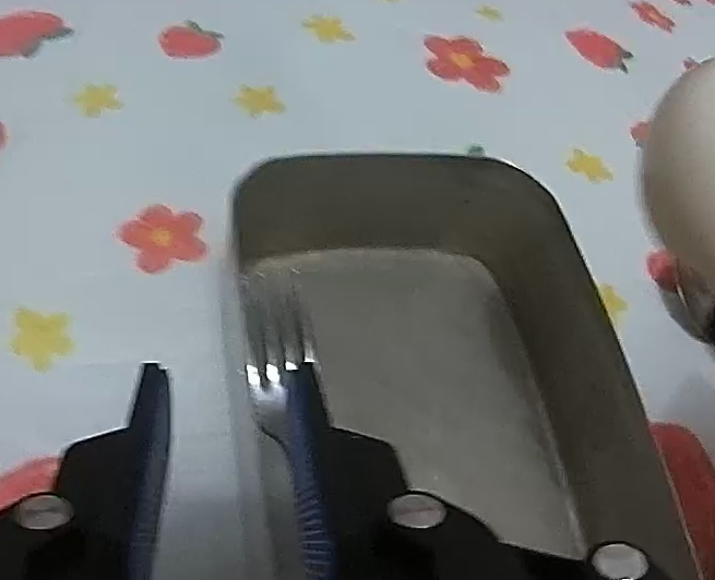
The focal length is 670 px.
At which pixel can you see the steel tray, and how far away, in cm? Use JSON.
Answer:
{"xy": [450, 366], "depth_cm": 25.8}

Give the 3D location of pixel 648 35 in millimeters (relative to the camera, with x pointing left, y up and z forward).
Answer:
(-244, 194, 480)

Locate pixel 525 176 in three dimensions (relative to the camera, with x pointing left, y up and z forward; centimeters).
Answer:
(-6.6, 4.2, 25.3)

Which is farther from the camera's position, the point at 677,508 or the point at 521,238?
the point at 521,238

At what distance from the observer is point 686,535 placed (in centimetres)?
17.4

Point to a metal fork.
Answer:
(282,349)

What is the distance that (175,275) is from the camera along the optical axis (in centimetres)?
25.8

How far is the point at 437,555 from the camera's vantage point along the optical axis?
7.8 centimetres

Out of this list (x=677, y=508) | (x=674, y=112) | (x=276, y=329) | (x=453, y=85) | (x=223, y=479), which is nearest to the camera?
(x=674, y=112)

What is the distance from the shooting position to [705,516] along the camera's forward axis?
242 mm

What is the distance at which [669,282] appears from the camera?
1.035 ft

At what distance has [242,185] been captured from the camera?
0.731 feet

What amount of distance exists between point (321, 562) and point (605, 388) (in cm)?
16.5

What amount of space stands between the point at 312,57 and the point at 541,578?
334 millimetres

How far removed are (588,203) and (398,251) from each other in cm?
12.2

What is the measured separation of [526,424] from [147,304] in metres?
0.153

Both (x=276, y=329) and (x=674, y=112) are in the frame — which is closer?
(x=674, y=112)

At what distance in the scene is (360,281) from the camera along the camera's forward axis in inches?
10.69

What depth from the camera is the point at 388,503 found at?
89mm
